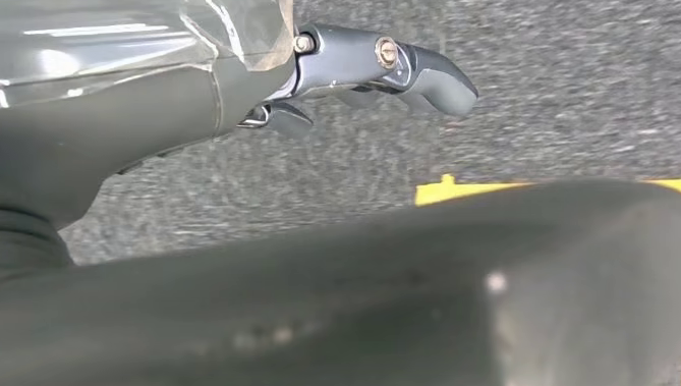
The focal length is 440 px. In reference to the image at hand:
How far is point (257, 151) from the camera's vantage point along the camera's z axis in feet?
1.85

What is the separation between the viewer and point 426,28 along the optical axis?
1.736 ft

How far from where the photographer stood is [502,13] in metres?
0.53

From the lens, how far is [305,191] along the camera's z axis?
0.57 metres

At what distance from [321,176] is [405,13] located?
0.731 feet

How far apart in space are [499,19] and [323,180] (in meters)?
0.29

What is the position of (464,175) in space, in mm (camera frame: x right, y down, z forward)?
(162, -23, 566)

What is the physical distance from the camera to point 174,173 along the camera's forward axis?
571 mm

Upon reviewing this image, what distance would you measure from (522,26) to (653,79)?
186 millimetres

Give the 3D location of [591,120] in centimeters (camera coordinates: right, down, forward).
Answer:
(32.5, -9.4, 54.9)

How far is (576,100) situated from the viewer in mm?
544

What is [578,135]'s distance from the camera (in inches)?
21.77

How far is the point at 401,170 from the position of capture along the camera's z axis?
565mm

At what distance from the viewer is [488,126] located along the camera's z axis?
552mm

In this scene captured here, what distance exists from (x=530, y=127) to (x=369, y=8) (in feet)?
0.82

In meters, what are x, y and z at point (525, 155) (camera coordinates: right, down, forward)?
(0.241, -0.049, 0.559)

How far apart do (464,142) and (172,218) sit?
390 mm

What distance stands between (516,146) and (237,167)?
35.9cm
